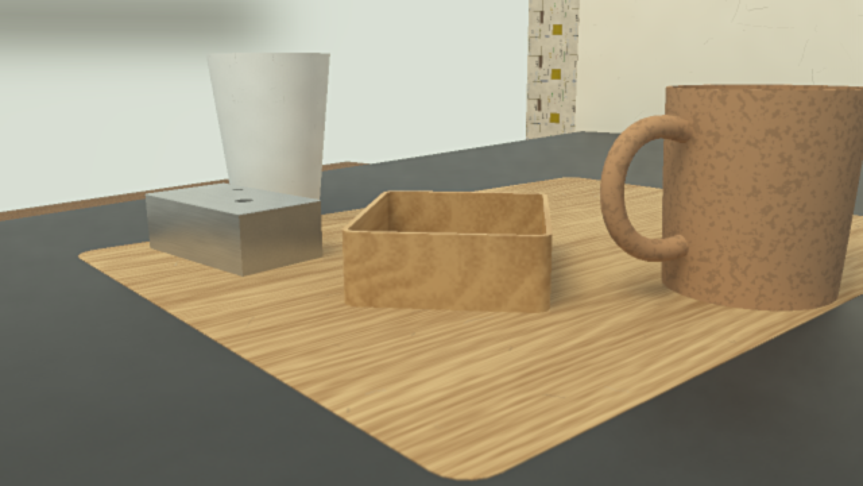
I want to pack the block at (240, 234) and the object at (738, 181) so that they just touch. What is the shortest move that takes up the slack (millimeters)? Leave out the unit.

154

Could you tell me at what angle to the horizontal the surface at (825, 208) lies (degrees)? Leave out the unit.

87

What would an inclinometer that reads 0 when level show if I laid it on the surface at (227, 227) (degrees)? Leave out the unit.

90

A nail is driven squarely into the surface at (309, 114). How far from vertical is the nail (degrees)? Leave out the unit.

84

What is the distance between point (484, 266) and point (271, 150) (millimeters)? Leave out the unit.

213

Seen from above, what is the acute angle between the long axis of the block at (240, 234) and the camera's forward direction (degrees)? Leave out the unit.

48

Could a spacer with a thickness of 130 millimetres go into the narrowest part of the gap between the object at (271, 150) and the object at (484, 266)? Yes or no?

No.

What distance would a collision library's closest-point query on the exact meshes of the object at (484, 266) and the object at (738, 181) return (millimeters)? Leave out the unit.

22

